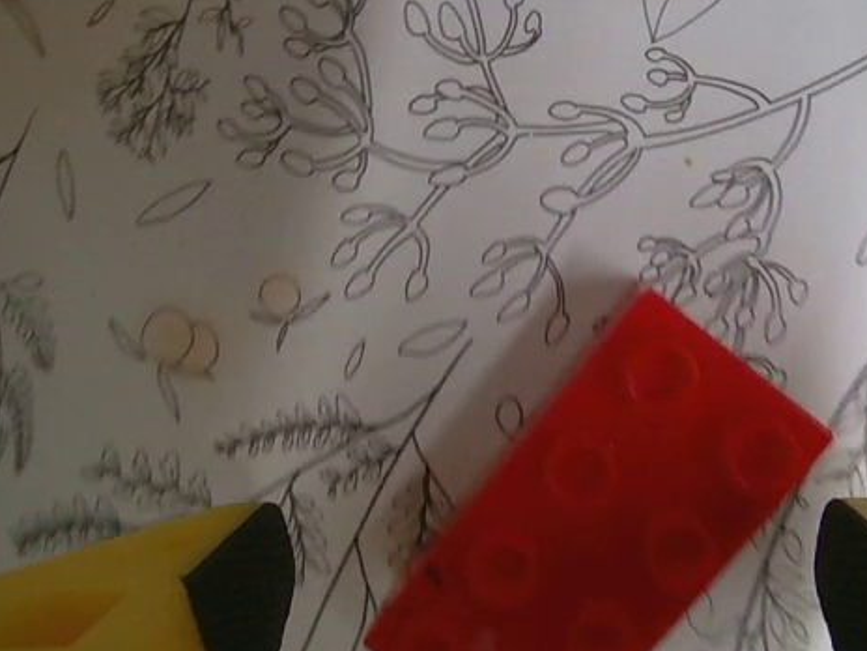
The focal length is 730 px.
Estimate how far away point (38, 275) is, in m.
0.119
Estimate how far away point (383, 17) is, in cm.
11.3
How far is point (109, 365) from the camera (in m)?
0.120
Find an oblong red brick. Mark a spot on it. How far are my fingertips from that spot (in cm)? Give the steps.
Where the fingertips would meet: at (552, 535), depth ≈ 9.4 cm
Oblong red brick: at (608, 520), depth ≈ 9.5 cm
Forward = object depth - fingertip depth = 9.5 - 9.4 = 0.1 cm
Right of the fingertips ≈ 0.7 cm
Down from the fingertips ≈ -0.1 cm
Straight-line distance = √(forward² + right² + down²) = √(0.1² + 0.7² + (-0.1)²) = 0.7 cm
